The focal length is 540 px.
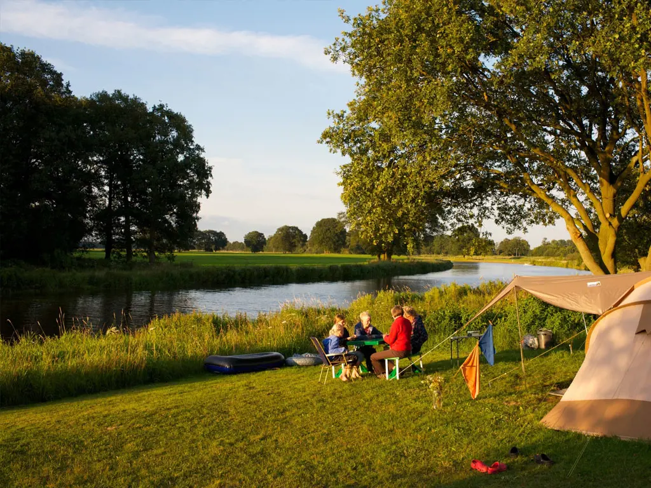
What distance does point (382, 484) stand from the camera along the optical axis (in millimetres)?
5355

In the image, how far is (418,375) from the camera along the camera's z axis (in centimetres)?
1051

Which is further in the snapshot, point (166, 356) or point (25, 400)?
point (166, 356)

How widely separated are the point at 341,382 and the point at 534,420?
3.90 metres

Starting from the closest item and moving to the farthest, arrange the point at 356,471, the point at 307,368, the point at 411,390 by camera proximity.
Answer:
the point at 356,471 → the point at 411,390 → the point at 307,368

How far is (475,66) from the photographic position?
14492mm

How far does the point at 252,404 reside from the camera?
29.0 ft

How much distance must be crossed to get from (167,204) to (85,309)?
16.4 metres

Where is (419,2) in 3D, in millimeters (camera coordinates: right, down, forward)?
(2417, -6236, 13914)

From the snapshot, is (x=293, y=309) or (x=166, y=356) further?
(x=293, y=309)

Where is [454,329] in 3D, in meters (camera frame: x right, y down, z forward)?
(3.78, 2.50, 15.77)

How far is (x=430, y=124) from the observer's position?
45.4 ft

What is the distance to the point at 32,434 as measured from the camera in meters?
7.34

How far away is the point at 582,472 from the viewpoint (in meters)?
5.51

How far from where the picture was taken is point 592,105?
15.7 m

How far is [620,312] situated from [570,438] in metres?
2.02

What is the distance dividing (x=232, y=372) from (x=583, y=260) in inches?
418

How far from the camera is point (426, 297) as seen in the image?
2227cm

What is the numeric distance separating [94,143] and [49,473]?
3475 cm

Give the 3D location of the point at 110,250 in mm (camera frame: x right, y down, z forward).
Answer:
(-17269, 485, 43312)

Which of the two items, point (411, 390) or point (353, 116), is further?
point (353, 116)

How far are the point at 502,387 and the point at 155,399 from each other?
19.8 feet

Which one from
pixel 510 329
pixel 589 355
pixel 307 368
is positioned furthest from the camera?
pixel 510 329
